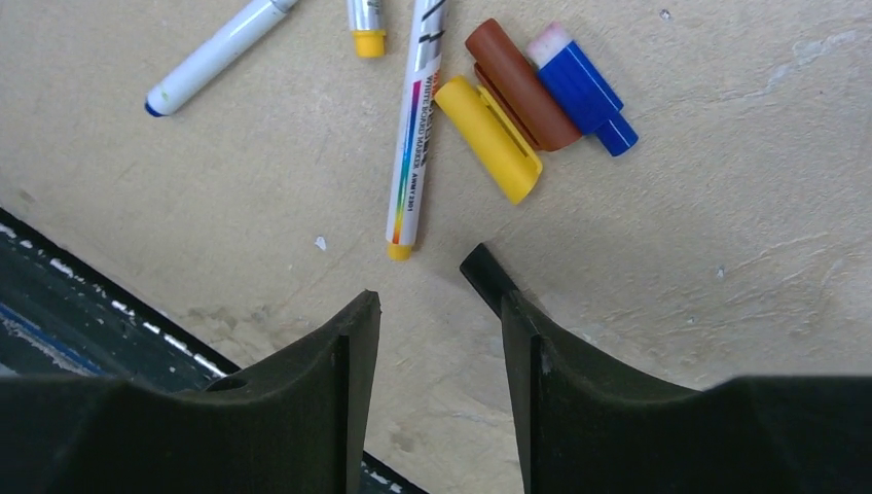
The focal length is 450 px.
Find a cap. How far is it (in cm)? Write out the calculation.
Pixel: (504, 151)
Opposite edges: (450, 80), (531, 189)
Apparent size = √((531 − 450)² + (189 − 80)²) = 136 px
Physical size ≈ 4.0 cm
Depth = focal length × physical size ÷ apparent size = 450 × 4.0 ÷ 136 = 13.2 cm
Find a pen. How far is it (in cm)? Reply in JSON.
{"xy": [425, 90], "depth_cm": 13.3}
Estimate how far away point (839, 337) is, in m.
0.139
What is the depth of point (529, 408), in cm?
10.2
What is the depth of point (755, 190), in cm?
12.9
